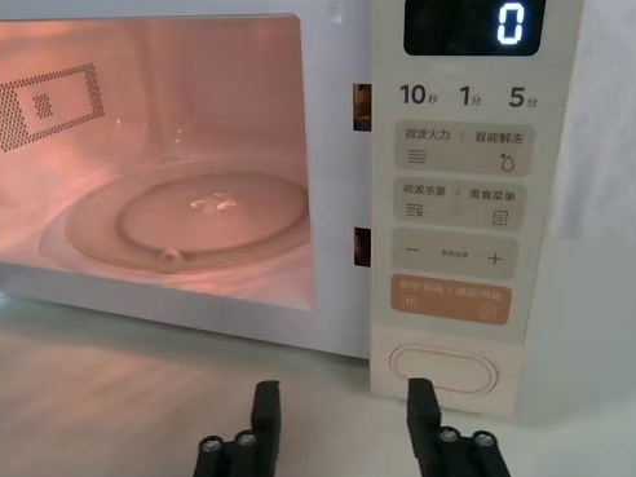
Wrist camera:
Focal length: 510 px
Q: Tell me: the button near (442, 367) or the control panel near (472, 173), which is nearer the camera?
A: The control panel.
